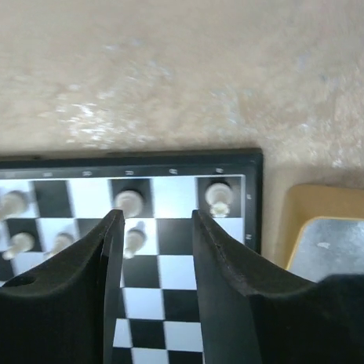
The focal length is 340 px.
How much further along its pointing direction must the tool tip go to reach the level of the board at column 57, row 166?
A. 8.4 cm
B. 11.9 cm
A

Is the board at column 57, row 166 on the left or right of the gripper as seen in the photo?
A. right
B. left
B

